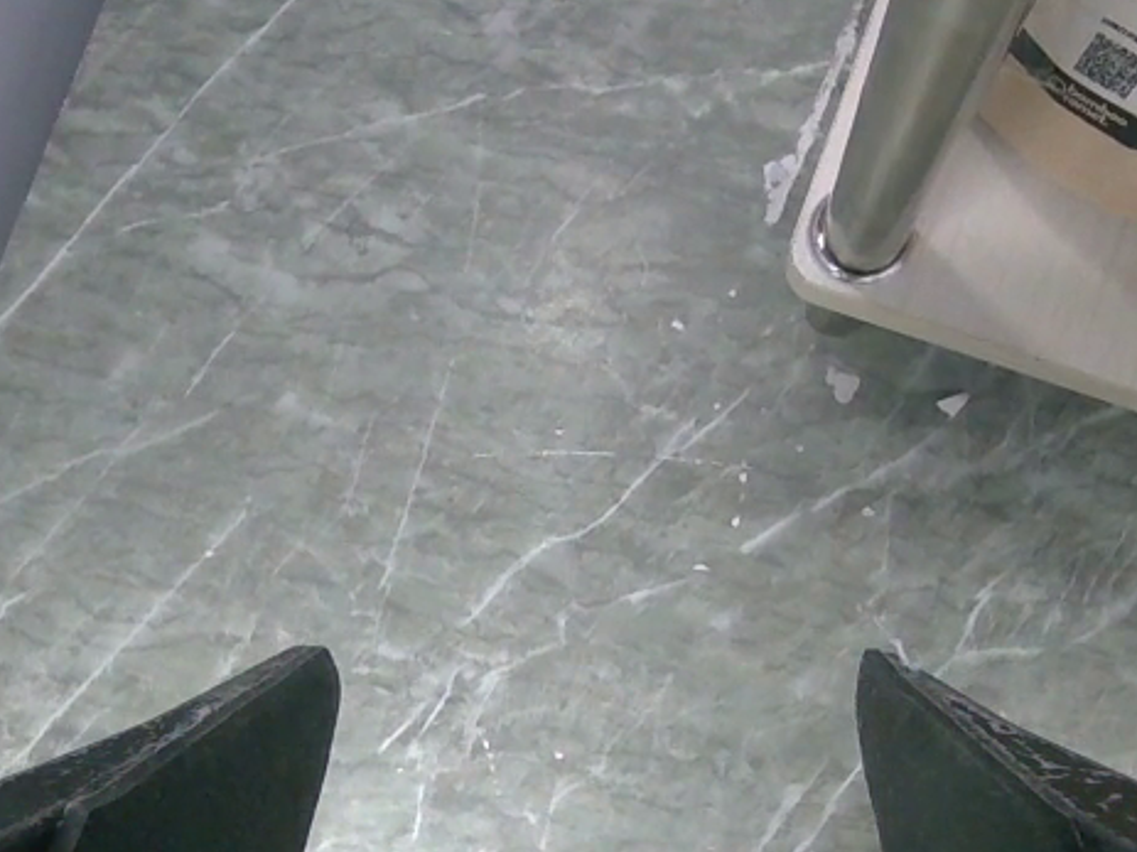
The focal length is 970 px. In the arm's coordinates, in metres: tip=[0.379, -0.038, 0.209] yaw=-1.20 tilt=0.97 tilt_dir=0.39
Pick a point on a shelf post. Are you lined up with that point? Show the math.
Shelf post: at (958, 8)
Spot straight below the gripper: (667, 659)
Gap right in the image ≈ 0.055 m
Gap up in the image ≈ 0.112 m
Image right, in the arm's axes = (cos(yaw), sin(yaw)) = (cos(-1.20), sin(-1.20)) = (0.362, -0.932)
Image up, in the arm's axes = (-sin(yaw), cos(yaw)) = (0.932, 0.362)
Move = gap right * image right + gap up * image up = 0.055 * (0.362, -0.932) + 0.112 * (0.932, 0.362) = (0.124, -0.011) m
Target = tip + move = (0.379, -0.038) + (0.124, -0.011) = (0.503, -0.049) m
Distance to move = sqrt(0.124^2 + (-0.011)^2) = 0.124 m
Lined up (within 0.02 m)? 0.124 >= 0.02, so no
